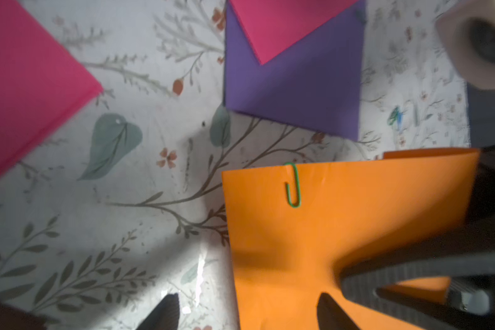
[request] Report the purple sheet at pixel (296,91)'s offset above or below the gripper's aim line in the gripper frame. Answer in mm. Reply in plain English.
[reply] In gripper coordinates, the vertical correction needed to align with the purple sheet at pixel (296,91) is 74 mm up.
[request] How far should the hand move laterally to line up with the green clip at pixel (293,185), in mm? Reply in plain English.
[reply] To be in line with the green clip at pixel (293,185), the fingertips should slide 22 mm to the right.
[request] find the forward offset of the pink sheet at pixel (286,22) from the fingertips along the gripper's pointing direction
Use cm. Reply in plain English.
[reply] The approach-axis offset between the TCP and the pink sheet at pixel (286,22) is 13 cm.
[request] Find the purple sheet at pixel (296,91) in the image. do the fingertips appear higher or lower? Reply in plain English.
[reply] In the image, the fingertips appear lower than the purple sheet at pixel (296,91).
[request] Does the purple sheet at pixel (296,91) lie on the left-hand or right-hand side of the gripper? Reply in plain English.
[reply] Relative to the end effector, the purple sheet at pixel (296,91) falls on the right.
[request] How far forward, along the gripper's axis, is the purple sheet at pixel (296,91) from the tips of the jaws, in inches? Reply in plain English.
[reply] Projected onto the approach axis, the distance from the fingertips to the purple sheet at pixel (296,91) comes to 4 in.
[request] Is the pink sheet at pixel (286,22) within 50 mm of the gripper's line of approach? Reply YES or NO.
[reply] NO
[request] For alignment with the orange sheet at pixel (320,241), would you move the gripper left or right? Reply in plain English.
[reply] Relative to the end effector, the orange sheet at pixel (320,241) falls on the right.
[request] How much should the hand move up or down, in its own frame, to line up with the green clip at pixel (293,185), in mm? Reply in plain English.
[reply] In the gripper frame, the vertical correction needed to align with the green clip at pixel (293,185) is 44 mm up.
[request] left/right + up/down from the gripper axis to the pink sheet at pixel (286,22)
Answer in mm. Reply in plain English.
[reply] The sideways and vertical offset from the gripper's axis to the pink sheet at pixel (286,22) is 30 mm to the right and 118 mm up.
